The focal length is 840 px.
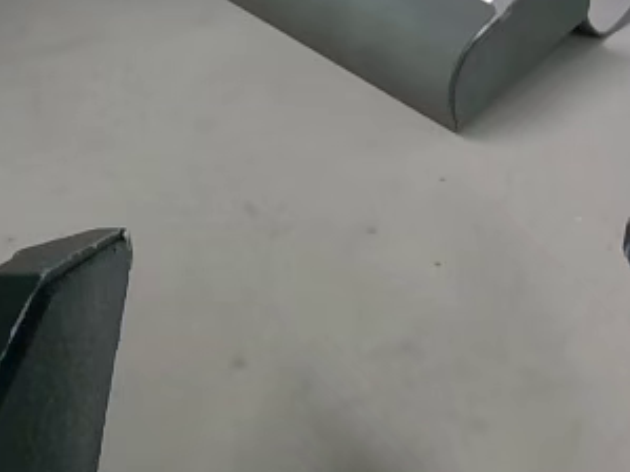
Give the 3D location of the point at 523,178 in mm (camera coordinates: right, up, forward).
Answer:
(45, 13, 182)

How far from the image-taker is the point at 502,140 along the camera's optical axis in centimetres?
19.1

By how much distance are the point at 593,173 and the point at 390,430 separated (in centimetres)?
8.0

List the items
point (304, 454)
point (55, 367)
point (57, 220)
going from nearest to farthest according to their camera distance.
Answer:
point (55, 367) → point (304, 454) → point (57, 220)

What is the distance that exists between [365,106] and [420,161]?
0.074 ft

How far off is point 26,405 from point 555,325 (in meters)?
0.109

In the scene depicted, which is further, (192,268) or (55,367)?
(192,268)

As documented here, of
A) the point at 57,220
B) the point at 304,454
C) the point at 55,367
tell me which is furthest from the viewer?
the point at 57,220

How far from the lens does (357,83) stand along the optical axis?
0.673ft

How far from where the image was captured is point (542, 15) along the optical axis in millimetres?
195

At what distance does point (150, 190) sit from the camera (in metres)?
0.177

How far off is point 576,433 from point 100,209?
3.95 inches

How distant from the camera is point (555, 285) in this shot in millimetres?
162

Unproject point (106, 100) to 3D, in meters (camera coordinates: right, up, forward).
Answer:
(-0.051, 0.033, 0.199)

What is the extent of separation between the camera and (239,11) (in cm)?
22.7

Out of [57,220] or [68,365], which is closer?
[68,365]

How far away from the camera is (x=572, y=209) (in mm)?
176

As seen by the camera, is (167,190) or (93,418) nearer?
(93,418)

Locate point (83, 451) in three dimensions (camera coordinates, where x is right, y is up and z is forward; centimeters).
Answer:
(-2.4, -2.2, 8.6)

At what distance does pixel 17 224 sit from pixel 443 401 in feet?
0.300

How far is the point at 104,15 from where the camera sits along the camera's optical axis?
0.740ft

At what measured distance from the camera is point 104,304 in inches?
3.66

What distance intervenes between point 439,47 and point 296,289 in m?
0.067
